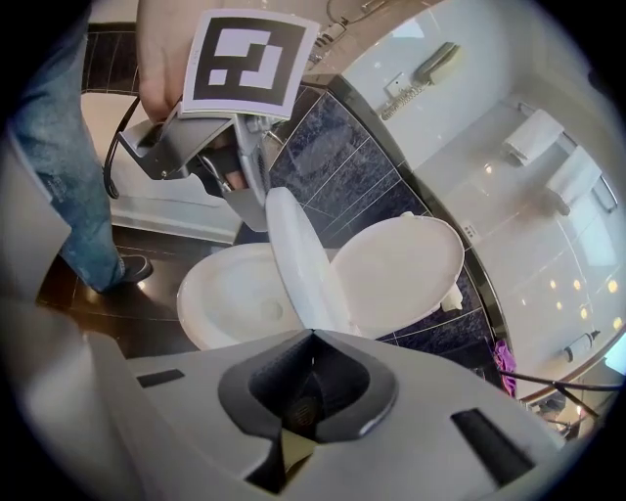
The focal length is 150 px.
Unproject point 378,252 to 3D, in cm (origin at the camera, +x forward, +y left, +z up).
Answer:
(49.9, -22.7, 0.7)

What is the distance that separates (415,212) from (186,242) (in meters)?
1.140

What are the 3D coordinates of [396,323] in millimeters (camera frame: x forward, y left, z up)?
(401, -257, -213)

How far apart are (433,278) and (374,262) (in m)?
0.201

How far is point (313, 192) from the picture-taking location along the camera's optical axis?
2.065 ft

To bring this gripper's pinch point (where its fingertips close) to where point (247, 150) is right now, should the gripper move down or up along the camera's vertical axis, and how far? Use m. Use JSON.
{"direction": "up", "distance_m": 0.132}

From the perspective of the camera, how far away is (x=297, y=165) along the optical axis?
1.630 feet

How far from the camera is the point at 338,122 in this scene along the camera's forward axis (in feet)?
1.254

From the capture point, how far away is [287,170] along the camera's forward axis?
50.6 centimetres

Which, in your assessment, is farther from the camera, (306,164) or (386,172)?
(386,172)

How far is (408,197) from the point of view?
2.079ft

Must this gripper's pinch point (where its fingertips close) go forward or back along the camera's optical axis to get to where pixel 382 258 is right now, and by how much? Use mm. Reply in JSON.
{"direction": "forward", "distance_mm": 378}

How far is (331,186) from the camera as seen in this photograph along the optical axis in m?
0.622

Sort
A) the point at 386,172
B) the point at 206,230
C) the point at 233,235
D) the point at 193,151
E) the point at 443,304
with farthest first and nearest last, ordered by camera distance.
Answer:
the point at 233,235, the point at 206,230, the point at 386,172, the point at 443,304, the point at 193,151

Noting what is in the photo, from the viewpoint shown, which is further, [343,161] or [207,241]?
[207,241]

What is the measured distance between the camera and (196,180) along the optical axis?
1.454 ft

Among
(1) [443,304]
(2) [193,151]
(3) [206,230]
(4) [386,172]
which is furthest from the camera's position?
(3) [206,230]

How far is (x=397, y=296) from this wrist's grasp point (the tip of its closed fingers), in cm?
42.7

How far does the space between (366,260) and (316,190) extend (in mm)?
371

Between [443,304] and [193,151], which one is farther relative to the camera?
[443,304]

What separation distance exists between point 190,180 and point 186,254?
373mm

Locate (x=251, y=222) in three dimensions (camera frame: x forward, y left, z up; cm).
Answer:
(15.1, 6.7, 3.5)

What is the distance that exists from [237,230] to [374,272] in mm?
693

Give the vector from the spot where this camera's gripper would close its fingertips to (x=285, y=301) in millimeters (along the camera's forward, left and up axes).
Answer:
(481, 112, -141)

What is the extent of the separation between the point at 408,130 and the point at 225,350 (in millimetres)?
777

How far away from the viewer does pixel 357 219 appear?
2.832ft

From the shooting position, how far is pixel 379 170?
1.936ft
